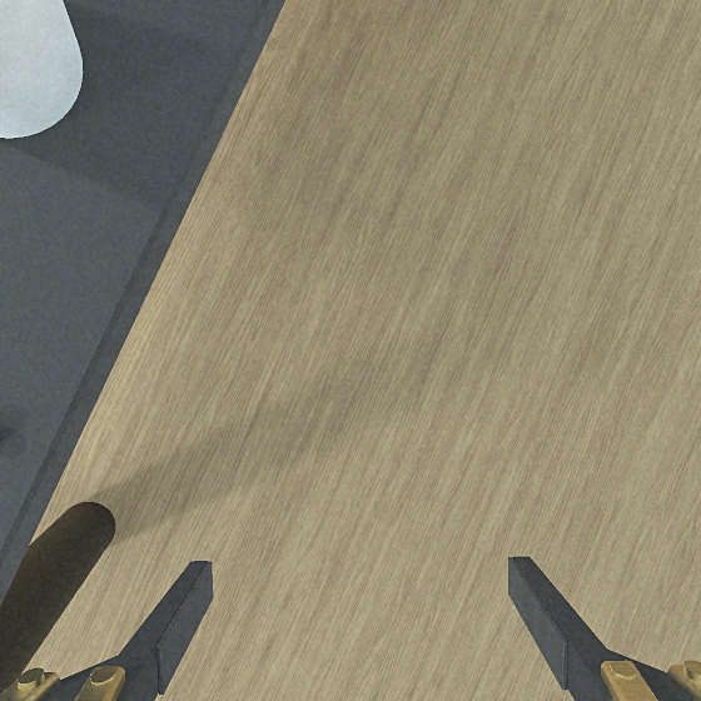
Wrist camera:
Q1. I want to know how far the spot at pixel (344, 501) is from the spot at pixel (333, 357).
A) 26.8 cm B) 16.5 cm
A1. A

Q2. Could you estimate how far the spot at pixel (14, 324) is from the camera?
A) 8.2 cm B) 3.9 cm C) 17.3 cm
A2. C

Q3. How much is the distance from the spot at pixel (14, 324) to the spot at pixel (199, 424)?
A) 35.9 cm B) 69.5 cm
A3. B

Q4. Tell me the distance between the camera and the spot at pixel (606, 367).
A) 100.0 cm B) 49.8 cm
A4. A

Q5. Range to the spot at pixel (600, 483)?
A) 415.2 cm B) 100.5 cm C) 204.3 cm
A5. B

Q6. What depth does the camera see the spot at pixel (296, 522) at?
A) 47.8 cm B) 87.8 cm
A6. B

